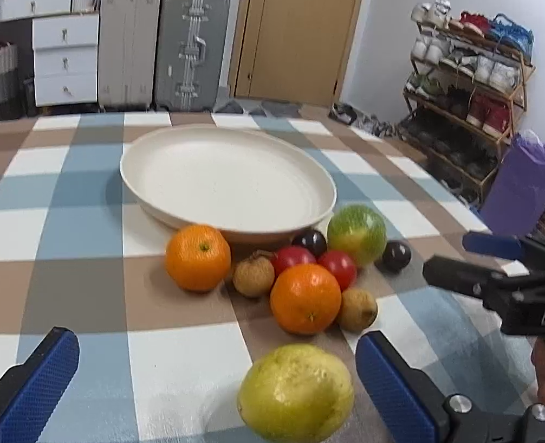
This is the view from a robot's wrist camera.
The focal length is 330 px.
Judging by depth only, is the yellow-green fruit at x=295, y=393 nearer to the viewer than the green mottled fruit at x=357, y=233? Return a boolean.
true

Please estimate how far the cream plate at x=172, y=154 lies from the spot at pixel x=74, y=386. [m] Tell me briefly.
Approximately 0.259 metres.

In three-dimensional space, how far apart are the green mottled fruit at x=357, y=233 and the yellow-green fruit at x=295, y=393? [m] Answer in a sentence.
It's about 0.136 metres.

